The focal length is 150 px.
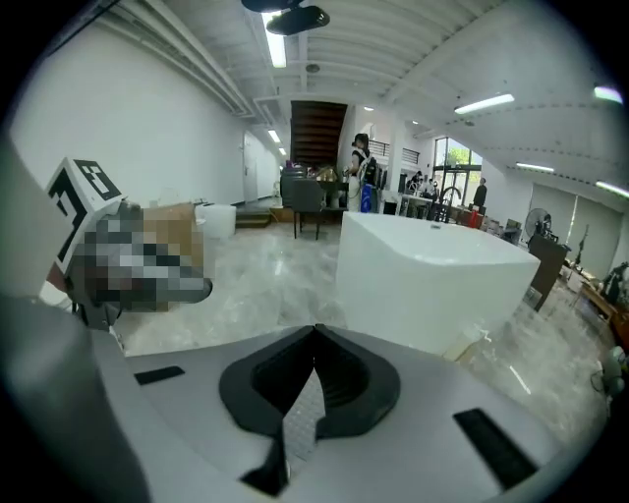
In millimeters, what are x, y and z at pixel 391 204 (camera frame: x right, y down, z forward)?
(1438, -897, 2560)

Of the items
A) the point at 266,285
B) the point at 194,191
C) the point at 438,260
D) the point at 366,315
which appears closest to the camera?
the point at 438,260

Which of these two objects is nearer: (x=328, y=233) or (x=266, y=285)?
(x=266, y=285)

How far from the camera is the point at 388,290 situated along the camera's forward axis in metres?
0.42

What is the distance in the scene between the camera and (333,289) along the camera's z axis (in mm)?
1106

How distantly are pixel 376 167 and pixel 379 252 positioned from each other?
205.0 cm

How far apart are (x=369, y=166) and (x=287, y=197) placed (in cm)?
173.6

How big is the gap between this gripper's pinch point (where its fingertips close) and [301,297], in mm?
949

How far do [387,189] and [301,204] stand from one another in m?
2.21

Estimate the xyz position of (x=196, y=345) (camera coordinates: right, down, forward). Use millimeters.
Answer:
(-630, 492, 576)

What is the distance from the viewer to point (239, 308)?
860 millimetres

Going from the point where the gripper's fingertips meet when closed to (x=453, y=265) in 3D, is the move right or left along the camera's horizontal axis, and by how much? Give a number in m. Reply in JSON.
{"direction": "right", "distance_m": 0.371}

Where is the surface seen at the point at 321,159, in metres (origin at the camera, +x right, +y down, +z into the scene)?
(0.183, -2.756, 3.991)

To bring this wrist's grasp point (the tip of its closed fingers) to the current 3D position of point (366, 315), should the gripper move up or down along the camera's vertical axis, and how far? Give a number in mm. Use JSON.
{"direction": "down", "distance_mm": 214}

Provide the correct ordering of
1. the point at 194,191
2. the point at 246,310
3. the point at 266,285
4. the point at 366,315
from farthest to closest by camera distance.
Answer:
the point at 194,191, the point at 266,285, the point at 246,310, the point at 366,315

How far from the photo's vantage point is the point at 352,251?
0.77 m

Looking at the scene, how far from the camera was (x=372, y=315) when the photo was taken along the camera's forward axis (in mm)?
519

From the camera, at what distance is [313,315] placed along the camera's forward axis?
2.828ft

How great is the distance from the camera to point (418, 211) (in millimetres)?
3158

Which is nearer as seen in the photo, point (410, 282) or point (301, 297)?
point (410, 282)

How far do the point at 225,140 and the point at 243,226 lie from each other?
1.88m

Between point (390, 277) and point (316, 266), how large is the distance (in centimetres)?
101.6

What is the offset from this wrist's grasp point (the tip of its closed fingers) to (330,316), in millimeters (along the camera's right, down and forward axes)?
(99, 343, 753)

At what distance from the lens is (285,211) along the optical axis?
9.629 feet

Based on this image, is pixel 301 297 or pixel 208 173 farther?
pixel 208 173

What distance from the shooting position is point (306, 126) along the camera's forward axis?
3.01 meters

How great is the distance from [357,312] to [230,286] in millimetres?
949
